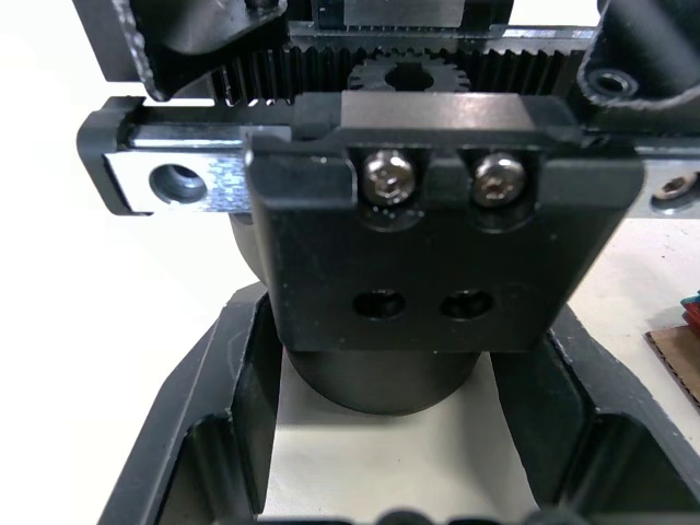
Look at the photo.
### Estimate the real-world distance between the surface at (385, 412) and the surface at (678, 273).
[A] 0.6 inches
[B] 1.9 inches
[C] 3.4 inches
[D] 1.1 inches
[C] 3.4 inches

### Camera distance of the surface at (162, 263)?
[A] 4.4 inches
[B] 6.6 inches
[A] 4.4 inches

### Is the surface at (359, 444) or is the surface at (678, 273) the farther one from the camera?
[A] the surface at (678, 273)
[B] the surface at (359, 444)
[A] the surface at (678, 273)

### When you look at this picture and think about how far things are from the camera, which would you say is nearer, the surface at (79, 419) or the surface at (324, 314)?
[A] the surface at (324, 314)
[B] the surface at (79, 419)
[A] the surface at (324, 314)

